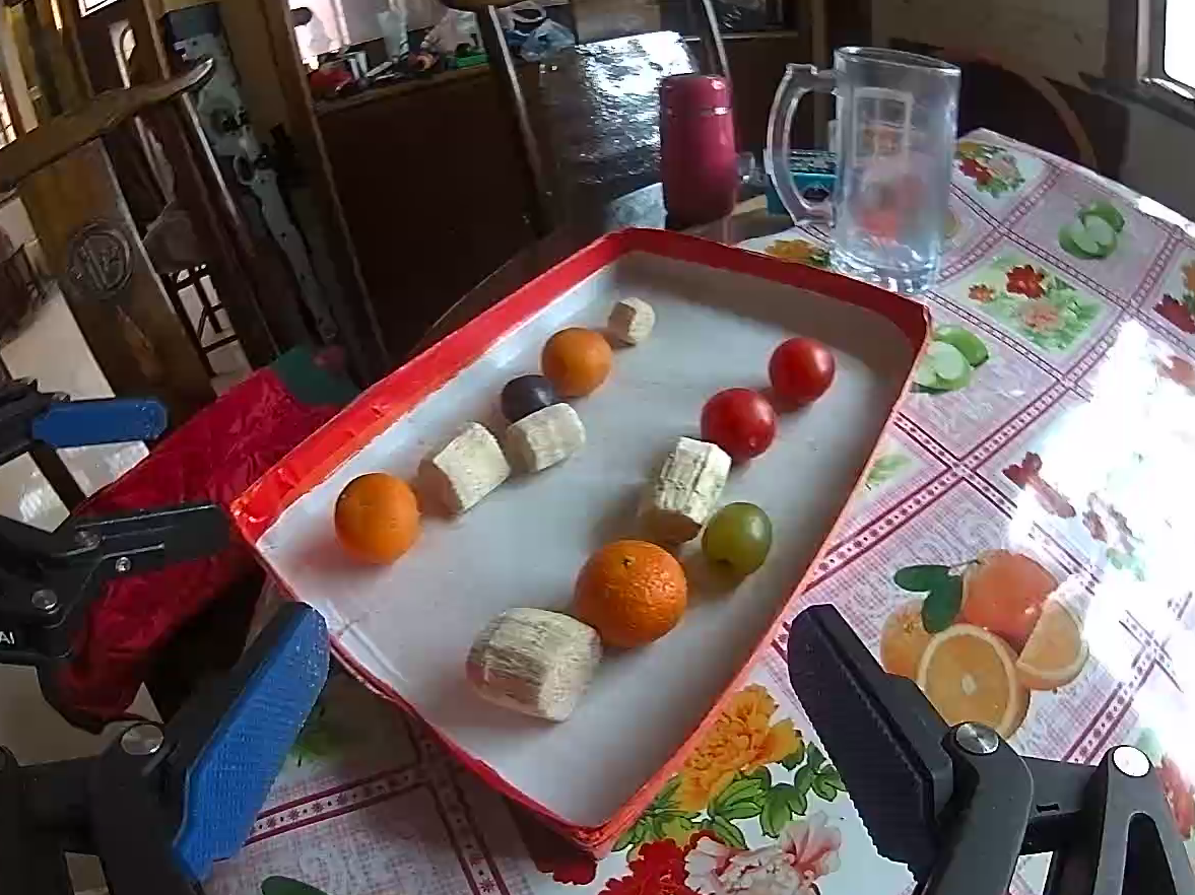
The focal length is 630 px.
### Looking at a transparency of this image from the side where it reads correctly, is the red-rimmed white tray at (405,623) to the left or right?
Left.

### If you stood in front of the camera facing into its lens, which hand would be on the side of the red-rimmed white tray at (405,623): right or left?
Right.

